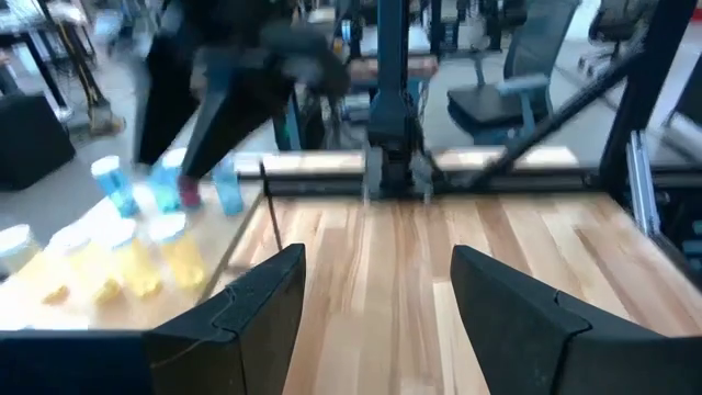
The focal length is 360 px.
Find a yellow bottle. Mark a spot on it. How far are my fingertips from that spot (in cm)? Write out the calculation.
Where the fingertips would meet: at (386, 262), depth ≈ 11.0 cm
Yellow bottle: at (169, 236), depth ≈ 27.4 cm
Ahead = object depth − fingertip depth = 27.4 − 11.0 = 16.4 cm
Right of the fingertips ≈ -15.3 cm
Down from the fingertips ≈ 0.9 cm
Straight-line distance = √(ahead² + right² + down²) = √(16.4² + (-15.3)² + 0.9²) = 22.4 cm
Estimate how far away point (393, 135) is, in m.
0.59
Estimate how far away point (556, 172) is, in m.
0.63
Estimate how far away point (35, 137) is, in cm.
262.5
